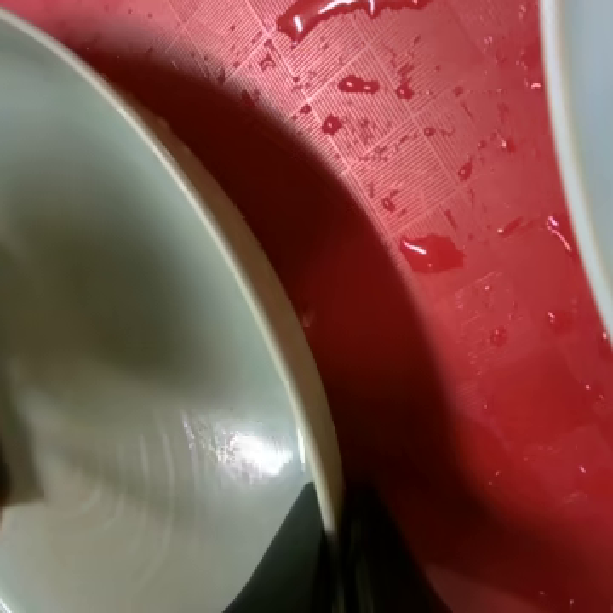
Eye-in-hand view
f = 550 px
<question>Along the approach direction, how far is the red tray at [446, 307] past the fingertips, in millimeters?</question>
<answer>6 mm along the approach axis.</answer>
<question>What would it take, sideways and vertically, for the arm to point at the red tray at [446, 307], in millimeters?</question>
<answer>The move is 17 mm right and 35 mm up.</answer>
